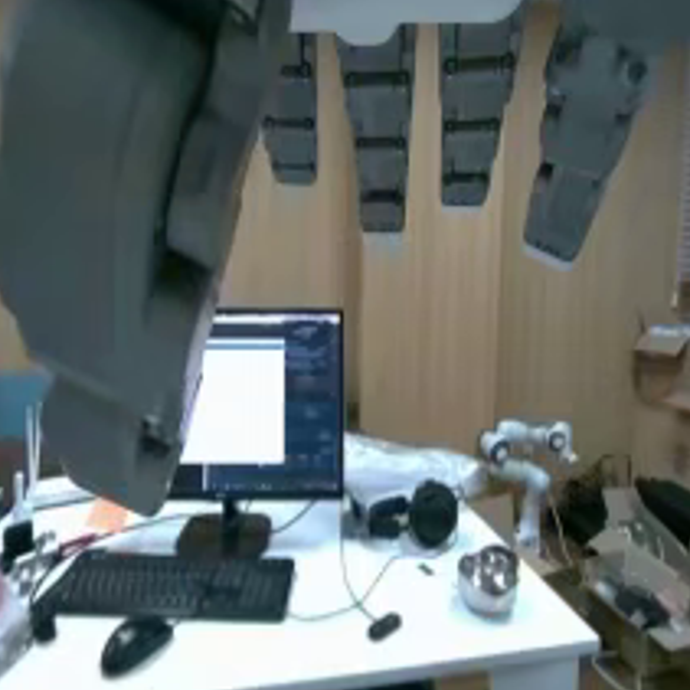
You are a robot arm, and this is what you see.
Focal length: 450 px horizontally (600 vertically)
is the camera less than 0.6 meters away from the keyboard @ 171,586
No.
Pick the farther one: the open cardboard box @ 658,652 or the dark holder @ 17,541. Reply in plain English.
That would be the open cardboard box.
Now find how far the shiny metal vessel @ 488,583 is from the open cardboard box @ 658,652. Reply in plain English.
1.51 meters
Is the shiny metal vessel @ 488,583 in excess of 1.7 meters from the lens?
No.
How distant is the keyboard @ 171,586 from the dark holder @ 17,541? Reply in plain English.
I'd say 0.38 meters.
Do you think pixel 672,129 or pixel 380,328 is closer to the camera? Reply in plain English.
Pretty sure it's pixel 380,328.
